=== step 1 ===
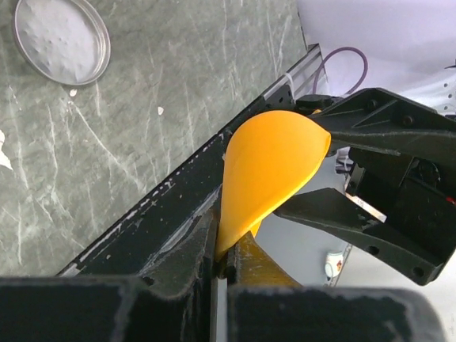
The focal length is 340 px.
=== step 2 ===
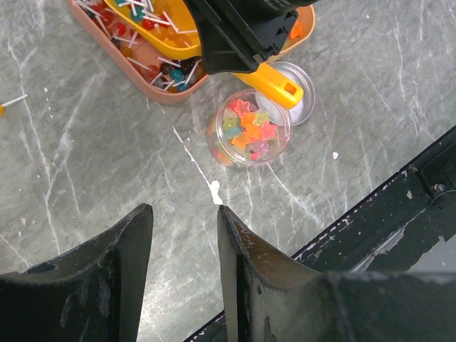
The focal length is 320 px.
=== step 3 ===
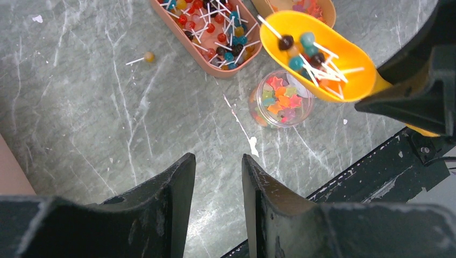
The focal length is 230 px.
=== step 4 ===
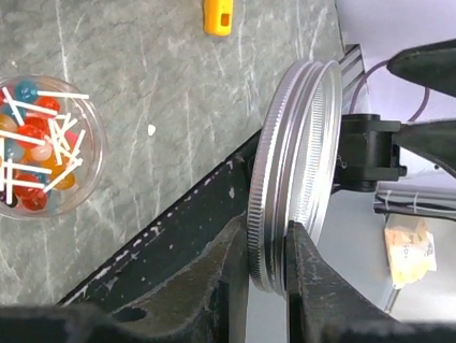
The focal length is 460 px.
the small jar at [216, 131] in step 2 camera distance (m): 0.359
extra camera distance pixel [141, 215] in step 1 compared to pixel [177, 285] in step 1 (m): 0.322
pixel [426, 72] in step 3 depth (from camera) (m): 0.159
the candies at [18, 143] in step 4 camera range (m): 0.276
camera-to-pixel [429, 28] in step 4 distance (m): 0.686
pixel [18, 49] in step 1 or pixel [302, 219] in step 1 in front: pixel [302, 219] in step 1
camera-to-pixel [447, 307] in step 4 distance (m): 1.129
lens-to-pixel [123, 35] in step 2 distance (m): 0.349
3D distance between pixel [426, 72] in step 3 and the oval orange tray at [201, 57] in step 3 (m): 0.251
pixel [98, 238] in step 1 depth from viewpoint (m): 0.354
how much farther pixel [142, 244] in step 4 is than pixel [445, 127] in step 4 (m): 0.242
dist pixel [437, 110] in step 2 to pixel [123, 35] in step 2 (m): 0.470
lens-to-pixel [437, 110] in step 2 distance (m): 0.510
